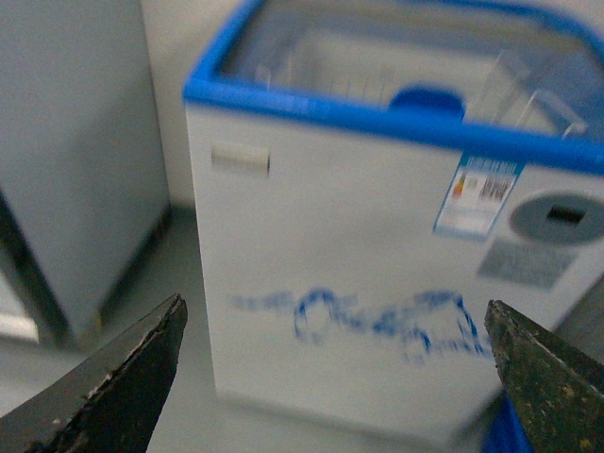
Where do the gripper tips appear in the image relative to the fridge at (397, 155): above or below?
Below.
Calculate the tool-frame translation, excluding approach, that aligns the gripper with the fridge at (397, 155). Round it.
9 cm to the right, 5 cm down.
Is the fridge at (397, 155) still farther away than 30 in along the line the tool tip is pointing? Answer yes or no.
No.
